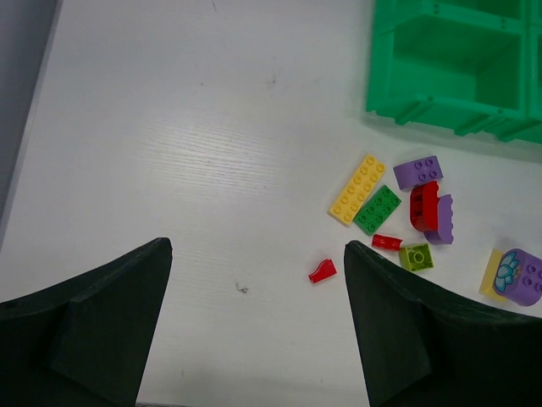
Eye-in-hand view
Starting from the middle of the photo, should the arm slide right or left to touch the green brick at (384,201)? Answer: right
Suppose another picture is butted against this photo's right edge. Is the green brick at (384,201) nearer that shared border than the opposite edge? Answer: yes
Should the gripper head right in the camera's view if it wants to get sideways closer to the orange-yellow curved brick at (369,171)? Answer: yes
